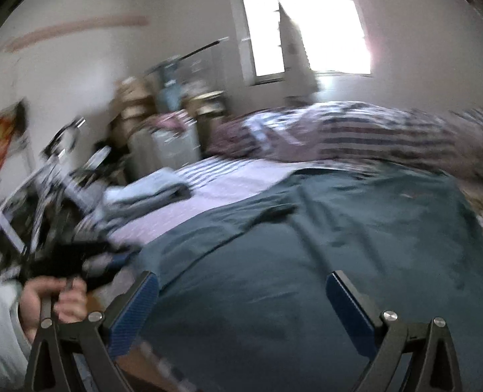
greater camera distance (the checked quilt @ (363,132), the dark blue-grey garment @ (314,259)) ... the checked quilt
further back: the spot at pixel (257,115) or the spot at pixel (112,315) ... the spot at pixel (257,115)
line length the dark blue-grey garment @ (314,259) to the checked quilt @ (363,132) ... 71.2 cm
